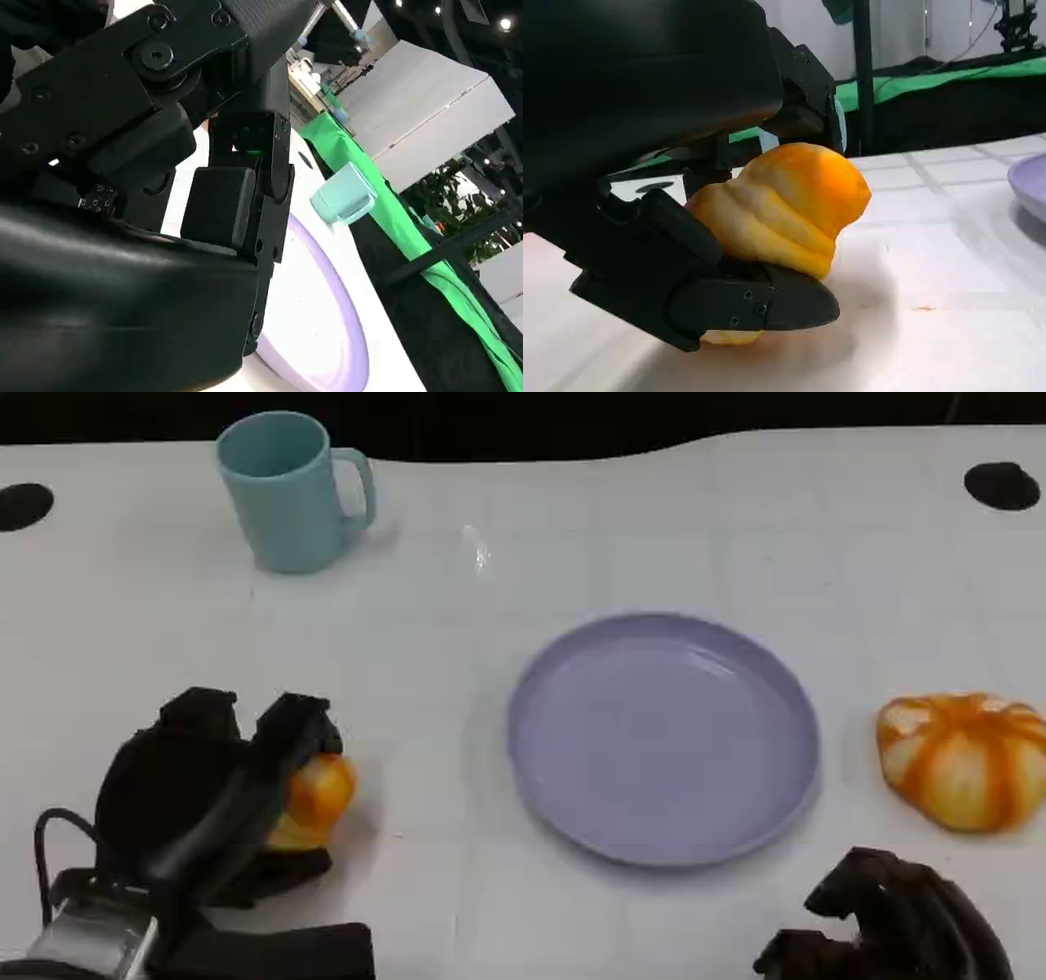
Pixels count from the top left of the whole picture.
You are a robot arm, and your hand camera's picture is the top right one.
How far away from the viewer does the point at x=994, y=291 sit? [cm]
Roughly 14.6 cm.
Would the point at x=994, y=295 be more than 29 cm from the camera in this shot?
No.
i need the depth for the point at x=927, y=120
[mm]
Roughly 494 mm.
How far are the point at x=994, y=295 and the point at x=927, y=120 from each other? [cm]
Roughly 40.5 cm.
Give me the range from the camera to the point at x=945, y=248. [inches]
Roughly 7.5 in.
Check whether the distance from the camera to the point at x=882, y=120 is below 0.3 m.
No.
